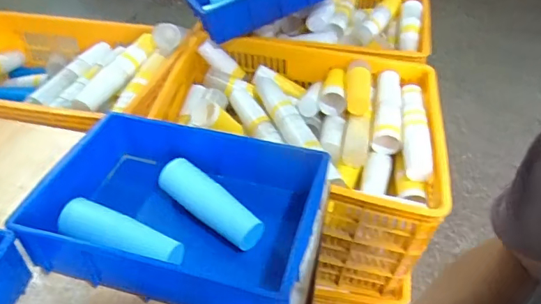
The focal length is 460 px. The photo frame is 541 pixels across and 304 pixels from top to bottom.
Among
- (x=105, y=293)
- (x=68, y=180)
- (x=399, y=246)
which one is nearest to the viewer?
(x=105, y=293)

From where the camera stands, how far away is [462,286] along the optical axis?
1.334ft

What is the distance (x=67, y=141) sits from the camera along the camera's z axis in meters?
0.88

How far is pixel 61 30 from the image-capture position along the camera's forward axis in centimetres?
127.4

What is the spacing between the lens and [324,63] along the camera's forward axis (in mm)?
1167

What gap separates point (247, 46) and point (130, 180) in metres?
0.51

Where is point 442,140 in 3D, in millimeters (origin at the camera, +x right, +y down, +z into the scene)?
(353, -24, 930)

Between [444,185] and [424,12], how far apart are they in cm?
64.8

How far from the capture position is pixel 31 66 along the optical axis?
1.34 m

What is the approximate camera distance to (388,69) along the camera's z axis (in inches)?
44.53

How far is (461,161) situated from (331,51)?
983 millimetres

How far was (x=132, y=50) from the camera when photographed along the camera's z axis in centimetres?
108.2

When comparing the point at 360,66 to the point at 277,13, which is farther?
the point at 277,13

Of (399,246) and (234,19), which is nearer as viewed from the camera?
(399,246)

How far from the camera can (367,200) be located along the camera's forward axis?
2.850 ft

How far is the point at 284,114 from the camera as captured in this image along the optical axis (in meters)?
1.04

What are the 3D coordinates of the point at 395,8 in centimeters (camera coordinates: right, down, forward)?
(36.3, -41.6, 130.7)

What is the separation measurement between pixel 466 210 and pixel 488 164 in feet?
0.93

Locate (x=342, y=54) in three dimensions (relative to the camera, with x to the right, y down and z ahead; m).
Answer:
(0.185, -0.249, 1.155)

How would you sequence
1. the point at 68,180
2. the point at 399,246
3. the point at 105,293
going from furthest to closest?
1. the point at 399,246
2. the point at 68,180
3. the point at 105,293

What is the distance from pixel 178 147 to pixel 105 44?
56.2 centimetres

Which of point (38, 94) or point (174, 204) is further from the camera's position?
point (38, 94)

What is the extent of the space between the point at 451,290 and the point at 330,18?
101.3 centimetres
